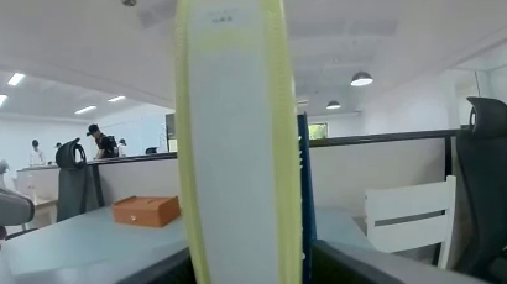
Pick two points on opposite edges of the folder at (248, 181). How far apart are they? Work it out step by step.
Real size ~ 4.6 cm
Edges: (179, 186), (299, 179)
Size in pixels = sqrt((299 - 179)**2 + (186 - 179)**2) = 120 px
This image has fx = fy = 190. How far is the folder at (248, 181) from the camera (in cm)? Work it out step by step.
Distance = focal length * real size / size in pixels = 190 * 4.6 / 120 = 7.3 cm
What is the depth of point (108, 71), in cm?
254.8
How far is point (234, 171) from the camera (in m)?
0.068
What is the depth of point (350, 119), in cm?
552.5
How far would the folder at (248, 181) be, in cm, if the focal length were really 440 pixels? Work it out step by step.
Distance = focal length * real size / size in pixels = 440 * 4.6 / 120 = 16.9 cm
